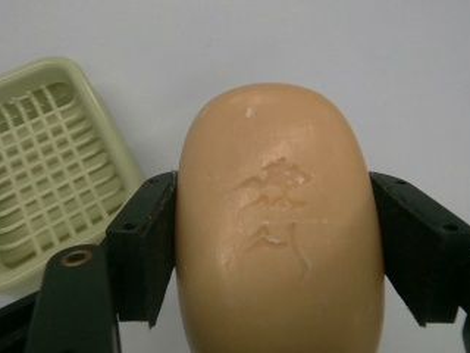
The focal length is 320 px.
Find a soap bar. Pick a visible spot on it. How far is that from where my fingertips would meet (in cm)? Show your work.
Where the fingertips would meet: at (266, 197), depth: about 11.4 cm
Soap bar: at (279, 253), depth: about 7.1 cm
Forward = object depth - fingertip depth = 7.1 - 11.4 = -4.3 cm
Right of the fingertips: about -0.1 cm
Down from the fingertips: about 1.0 cm
Distance = sqrt(forward^2 + right^2 + down^2) = sqrt((-4.3)^2 + (-0.1)^2 + 1.0^2) = 4.4 cm
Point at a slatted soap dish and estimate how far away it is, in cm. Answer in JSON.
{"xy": [38, 175], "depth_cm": 17.3}
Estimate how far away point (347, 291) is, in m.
0.071
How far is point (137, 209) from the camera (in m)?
0.074
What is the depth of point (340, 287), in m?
0.071
